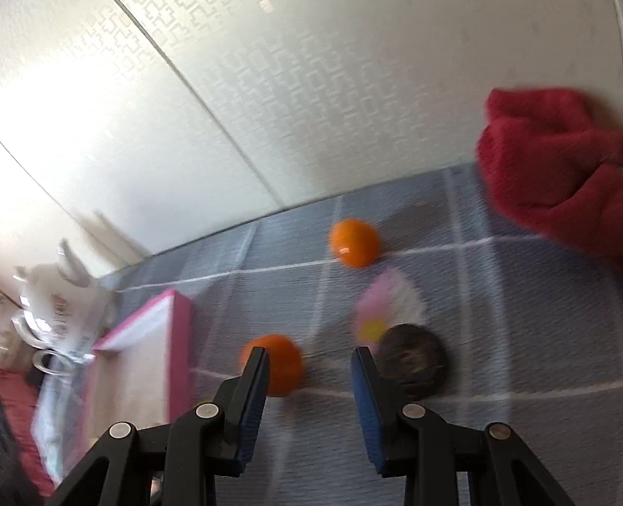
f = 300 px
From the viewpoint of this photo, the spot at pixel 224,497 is 14 cm away.
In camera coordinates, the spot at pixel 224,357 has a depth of 23 cm.
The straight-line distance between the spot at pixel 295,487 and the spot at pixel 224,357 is 12 cm.
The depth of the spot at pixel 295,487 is 13 cm.
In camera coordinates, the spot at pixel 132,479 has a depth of 5 cm.
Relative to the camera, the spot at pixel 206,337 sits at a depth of 25 cm.
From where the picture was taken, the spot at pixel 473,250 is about 18 cm away.
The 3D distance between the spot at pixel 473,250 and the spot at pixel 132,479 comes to 21 cm.
